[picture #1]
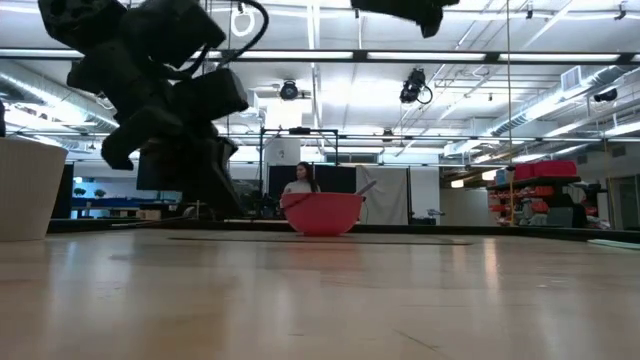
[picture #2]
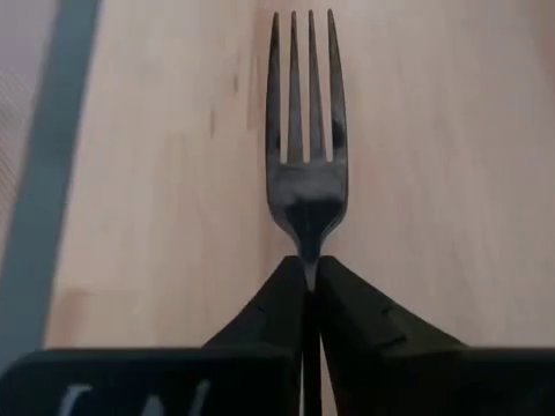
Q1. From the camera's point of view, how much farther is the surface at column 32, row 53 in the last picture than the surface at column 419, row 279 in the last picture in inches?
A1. 2.3 inches

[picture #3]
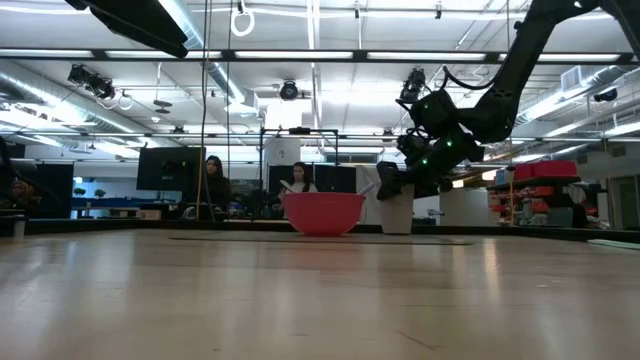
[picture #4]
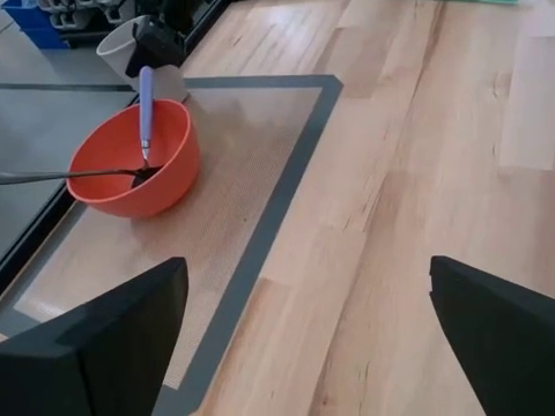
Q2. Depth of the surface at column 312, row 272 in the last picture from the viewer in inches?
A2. 12.9 inches

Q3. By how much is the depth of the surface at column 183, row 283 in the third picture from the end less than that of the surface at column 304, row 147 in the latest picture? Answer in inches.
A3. 10.9 inches

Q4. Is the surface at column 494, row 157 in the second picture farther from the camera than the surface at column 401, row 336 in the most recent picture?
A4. No

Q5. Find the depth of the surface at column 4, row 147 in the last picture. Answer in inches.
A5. 94.3 inches

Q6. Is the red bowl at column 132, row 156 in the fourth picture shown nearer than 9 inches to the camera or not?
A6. No

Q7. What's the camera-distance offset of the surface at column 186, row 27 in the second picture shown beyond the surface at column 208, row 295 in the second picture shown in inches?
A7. 2.0 inches

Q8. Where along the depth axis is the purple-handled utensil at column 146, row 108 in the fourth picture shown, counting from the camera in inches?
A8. 16.9 inches

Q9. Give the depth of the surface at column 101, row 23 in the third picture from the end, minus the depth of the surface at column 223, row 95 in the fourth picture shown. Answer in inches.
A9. -13.0 inches

